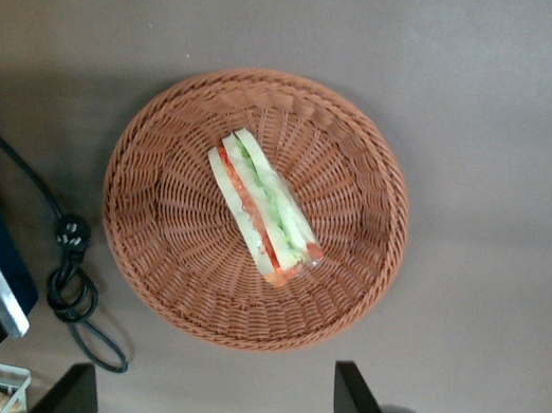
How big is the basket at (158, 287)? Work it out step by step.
Actual span: about 29.2 cm
Edge pixels: (104, 209), (407, 209)
Span in pixels = 407 - 104 = 303 px
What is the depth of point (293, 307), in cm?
46.6
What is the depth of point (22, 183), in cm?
45.6
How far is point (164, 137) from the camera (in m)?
0.397
